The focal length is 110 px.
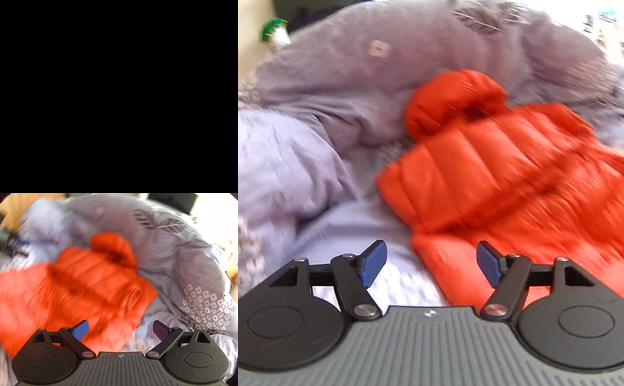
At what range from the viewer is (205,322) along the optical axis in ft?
0.936

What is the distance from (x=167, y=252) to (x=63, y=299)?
0.366 metres

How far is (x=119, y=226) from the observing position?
1.192ft

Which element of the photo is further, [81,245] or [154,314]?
[81,245]

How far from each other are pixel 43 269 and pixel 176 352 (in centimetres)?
46.1

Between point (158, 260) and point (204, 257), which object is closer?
point (204, 257)

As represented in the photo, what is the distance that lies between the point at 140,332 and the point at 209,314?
0.226 m

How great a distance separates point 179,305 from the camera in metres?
0.357

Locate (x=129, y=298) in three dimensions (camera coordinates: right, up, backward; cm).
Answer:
(2.4, -1.2, -33.8)

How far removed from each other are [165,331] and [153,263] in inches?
13.44

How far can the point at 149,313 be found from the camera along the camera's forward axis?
36.1cm

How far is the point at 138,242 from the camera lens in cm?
36.4

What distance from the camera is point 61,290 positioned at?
1.028 feet

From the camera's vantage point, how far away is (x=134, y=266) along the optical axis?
407 millimetres

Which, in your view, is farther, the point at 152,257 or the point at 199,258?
the point at 152,257

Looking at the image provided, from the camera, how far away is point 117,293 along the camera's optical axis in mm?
341

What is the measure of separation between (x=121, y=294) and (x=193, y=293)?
8.99 inches

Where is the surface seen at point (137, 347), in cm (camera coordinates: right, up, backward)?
(4.2, -14.3, -27.7)

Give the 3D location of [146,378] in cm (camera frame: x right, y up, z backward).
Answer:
(1.1, -3.8, -3.9)

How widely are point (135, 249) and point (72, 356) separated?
39.8 cm

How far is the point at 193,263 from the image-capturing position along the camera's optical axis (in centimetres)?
28.7
